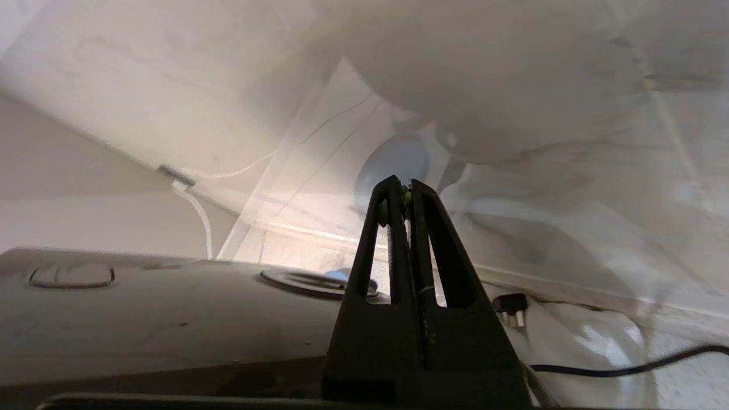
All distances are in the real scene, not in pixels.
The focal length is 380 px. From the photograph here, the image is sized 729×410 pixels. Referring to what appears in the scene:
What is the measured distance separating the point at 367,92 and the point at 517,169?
0.10m

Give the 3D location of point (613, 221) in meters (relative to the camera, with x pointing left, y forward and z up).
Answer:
(-0.155, 0.231, -0.010)

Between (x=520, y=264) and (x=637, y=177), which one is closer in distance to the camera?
(x=637, y=177)

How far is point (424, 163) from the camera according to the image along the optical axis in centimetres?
27.4

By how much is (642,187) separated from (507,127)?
0.07 metres

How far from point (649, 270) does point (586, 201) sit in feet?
0.34

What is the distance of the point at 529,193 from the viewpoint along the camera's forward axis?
0.25 meters

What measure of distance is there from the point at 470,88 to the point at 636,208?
12.2 cm

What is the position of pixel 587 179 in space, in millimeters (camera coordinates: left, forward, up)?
(-121, 202, 14)

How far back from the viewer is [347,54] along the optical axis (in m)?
0.20

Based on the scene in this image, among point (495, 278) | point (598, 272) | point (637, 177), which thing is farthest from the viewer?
point (495, 278)

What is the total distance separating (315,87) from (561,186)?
16.4cm

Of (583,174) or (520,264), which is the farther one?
(520,264)

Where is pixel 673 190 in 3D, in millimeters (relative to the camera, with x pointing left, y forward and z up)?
(-151, 180, 7)

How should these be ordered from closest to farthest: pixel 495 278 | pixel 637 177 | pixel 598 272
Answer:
pixel 637 177 < pixel 598 272 < pixel 495 278

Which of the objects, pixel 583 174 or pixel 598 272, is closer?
pixel 583 174

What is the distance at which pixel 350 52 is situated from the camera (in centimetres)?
19.5

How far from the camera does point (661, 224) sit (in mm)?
211

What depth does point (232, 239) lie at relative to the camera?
1.23m

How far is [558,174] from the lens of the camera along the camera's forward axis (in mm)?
211

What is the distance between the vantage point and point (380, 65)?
7.61 inches

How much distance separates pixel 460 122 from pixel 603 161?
0.07 metres

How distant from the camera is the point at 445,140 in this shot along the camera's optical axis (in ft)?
0.76
